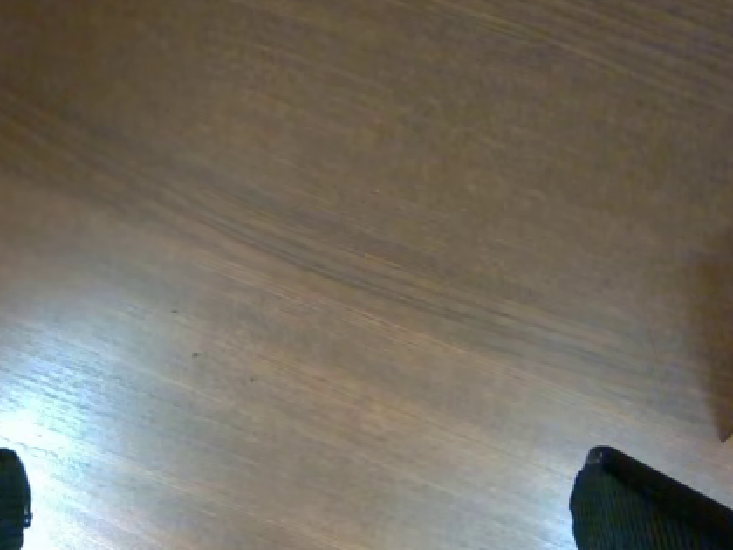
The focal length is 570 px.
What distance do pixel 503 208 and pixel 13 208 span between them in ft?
1.050

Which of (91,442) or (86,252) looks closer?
(86,252)

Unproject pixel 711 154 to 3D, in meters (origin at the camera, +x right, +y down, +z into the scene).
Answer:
(0.189, -0.066, 0.329)

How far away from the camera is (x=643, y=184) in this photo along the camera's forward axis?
1.098 ft

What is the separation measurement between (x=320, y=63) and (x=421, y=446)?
0.248 metres

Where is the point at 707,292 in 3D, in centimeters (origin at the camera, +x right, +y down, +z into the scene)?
(19.5, 1.0, 34.4)

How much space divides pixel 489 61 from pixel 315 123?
0.105m

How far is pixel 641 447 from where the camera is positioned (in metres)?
0.364

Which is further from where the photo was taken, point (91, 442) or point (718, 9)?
point (91, 442)

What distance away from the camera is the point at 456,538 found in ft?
1.264

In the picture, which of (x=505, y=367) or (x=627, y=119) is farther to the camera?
(x=505, y=367)

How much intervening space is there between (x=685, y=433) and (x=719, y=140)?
0.568 feet

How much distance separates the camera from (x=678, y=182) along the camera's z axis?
0.333 meters

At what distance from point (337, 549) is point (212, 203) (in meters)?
0.252

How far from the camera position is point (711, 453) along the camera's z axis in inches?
14.25

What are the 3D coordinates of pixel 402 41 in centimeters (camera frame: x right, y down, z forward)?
(2.0, -13.4, 32.8)

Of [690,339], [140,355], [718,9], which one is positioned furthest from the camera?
[140,355]

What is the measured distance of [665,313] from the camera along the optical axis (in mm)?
347

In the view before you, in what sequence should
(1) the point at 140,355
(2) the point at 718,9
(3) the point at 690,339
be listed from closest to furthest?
(2) the point at 718,9 < (3) the point at 690,339 < (1) the point at 140,355

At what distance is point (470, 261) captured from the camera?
13.75 inches

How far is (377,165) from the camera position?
1.122 feet

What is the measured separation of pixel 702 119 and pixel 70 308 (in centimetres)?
40.4

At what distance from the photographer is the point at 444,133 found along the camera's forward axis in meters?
0.336
